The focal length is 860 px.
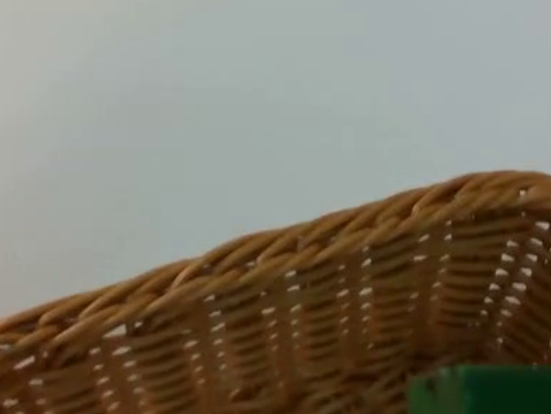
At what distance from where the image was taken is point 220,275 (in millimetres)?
239

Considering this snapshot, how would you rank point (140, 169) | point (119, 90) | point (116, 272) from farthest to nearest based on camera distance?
point (119, 90)
point (140, 169)
point (116, 272)

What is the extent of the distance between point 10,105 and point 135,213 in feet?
0.24

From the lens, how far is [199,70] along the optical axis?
36.7 centimetres

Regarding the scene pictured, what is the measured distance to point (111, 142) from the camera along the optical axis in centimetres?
34.4

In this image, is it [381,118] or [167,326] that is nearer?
[167,326]

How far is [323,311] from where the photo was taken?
25.7 centimetres

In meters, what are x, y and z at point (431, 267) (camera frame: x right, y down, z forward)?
(0.047, 0.018, 0.262)

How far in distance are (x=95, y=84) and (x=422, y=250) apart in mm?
169

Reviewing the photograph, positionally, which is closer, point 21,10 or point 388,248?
point 388,248

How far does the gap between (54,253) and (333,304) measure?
0.378 ft

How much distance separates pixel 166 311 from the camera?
0.24 m

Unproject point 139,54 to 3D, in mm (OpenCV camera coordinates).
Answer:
(-57, -64, 371)

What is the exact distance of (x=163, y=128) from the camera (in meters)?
0.35

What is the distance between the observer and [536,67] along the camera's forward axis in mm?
374

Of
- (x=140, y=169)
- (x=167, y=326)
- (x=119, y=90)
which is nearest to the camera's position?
(x=167, y=326)

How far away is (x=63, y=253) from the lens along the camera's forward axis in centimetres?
31.6

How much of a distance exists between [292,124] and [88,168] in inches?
3.27

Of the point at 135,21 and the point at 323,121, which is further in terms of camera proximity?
the point at 135,21

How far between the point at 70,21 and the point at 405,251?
0.657 ft

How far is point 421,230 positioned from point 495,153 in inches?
4.31

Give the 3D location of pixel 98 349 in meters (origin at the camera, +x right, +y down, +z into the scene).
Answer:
(-0.049, 0.039, 0.236)

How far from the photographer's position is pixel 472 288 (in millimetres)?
271
